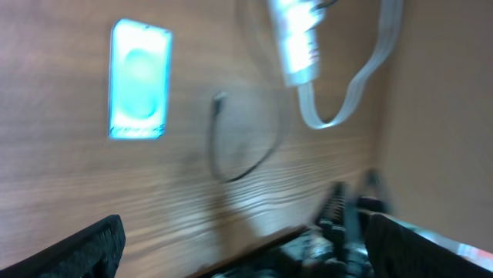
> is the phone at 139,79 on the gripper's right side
No
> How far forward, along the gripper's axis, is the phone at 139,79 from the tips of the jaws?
Roughly 26.4 centimeters
